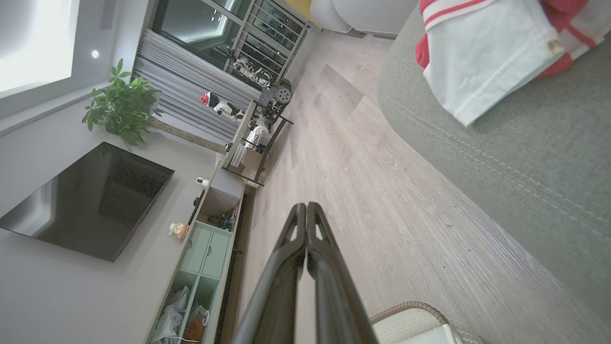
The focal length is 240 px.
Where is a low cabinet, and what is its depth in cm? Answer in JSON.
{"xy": [200, 253], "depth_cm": 174.7}
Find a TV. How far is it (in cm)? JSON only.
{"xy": [81, 200], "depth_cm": 180.7}
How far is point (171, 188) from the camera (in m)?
2.44
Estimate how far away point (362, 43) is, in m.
1.59
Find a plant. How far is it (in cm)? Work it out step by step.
Location: (121, 107)
Edge pixels: (98, 89), (148, 126)
Span in pixels = √((148 - 98)² + (126 - 89)²) = 62 px
True span ≈ 71.7 cm
Distance = focal length × true span / span in pixels = 240 × 71.7 / 62 = 277.5 cm
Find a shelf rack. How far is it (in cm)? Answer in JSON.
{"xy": [258, 134], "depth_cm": 310.1}
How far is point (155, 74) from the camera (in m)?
3.42
